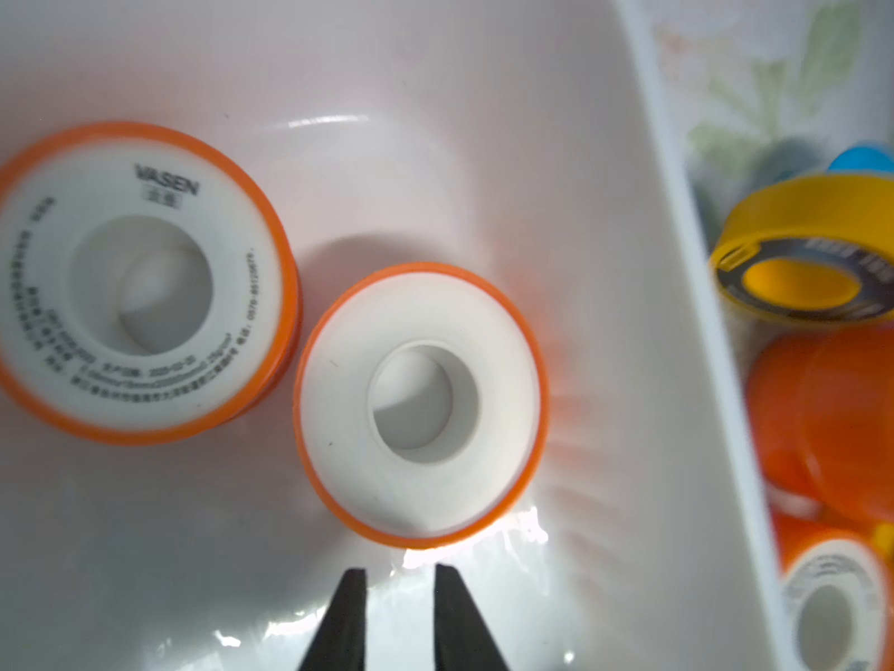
**Question:** Compare the plain orange roll seen at (841, 604) and the printed orange roll seen at (129, 280): which is nearer the fingertips? Answer in a sentence.
**Answer:** Between the printed orange roll seen at (129, 280) and the plain orange roll seen at (841, 604), the end-of-arm tool is nearest to the printed orange roll.

